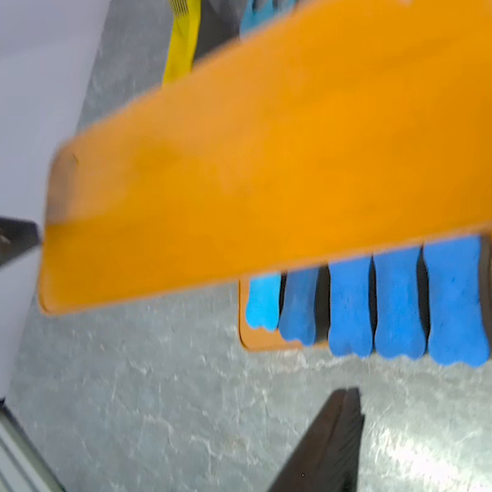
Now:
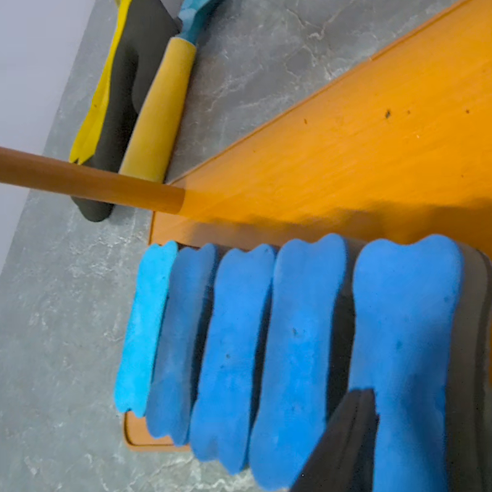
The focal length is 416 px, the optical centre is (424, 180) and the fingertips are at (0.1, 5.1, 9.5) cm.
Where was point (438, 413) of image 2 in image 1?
[477, 307]
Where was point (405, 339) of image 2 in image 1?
[456, 277]
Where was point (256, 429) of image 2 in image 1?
[377, 331]
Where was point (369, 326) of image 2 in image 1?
[437, 275]
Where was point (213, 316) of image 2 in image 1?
[331, 281]
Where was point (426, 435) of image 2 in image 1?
[473, 316]
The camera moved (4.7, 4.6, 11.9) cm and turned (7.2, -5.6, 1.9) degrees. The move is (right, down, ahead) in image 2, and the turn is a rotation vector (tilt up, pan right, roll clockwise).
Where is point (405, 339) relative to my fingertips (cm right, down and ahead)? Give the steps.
Same point in image 1: (456, 277)
Lens distortion: small
With the camera's turn undone = (456, 277) rotated by (-7.2, 5.6, -1.9) degrees = (504, 334)
Shift in x = 504 − 405 = 99 px
Pixels from centre = 504 − 424 = 80 px
Depth = (focal length × move right − pixels from centre × move ahead) ÷ shift = (416 × 4.7 − 80 × 11.9) ÷ 99 = (1955.2 − 952) ÷ 99 = 1003.2 ÷ 99 = 10.1 cm
Right of the camera ≈ -0.5 cm
Down from the camera ≈ 3.7 cm
From the fingertips = (right, down, depth) − fingertips = (-0.5, 3.7, 10.1) − (0.1, 5.1, 9.5) = (-0.6, -1.4, 0.6) cm
Is that point where the fingertips would close? maybe
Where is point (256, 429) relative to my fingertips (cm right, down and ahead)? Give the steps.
Same point in image 1: (377, 331)
Lens distortion: small
With the camera's turn undone = (377, 331) rotated by (-7.2, 5.6, -1.9) degrees = (423, 393)
Shift in x = 423 − 256 = 167 px
Pixels from centre = 423 − 424 = -1 px
Depth = (focal length × move right − pixels from centre × move ahead) ÷ shift = (416 × 4.7 − (-1) × 11.9) ÷ 167 = (1955.2 − (-11.9)) ÷ 167 = 1967.1 ÷ 167 = 11.8 cm
Right of the camera ≈ -4.8 cm
Down from the camera ≈ 6.6 cm
From the fingertips = (right, down, depth) − fingertips = (-4.8, 6.6, 11.8) − (0.1, 5.1, 9.5) = (-4.9, 1.5, 2.3) cm
Is that point where the fingertips would close? no
